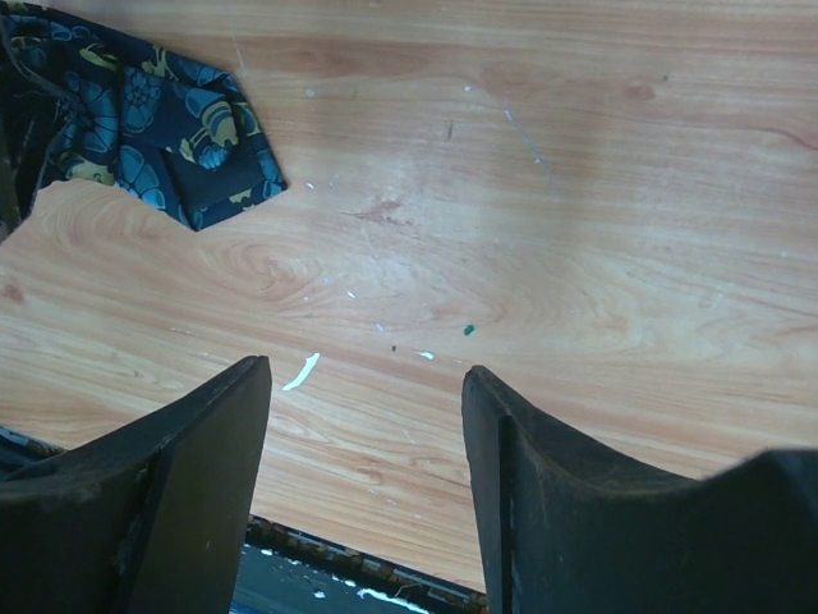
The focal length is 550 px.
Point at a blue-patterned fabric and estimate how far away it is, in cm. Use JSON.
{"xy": [161, 137], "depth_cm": 26.1}
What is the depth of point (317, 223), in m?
0.260
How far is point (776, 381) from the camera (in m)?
0.214
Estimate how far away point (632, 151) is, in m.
0.205
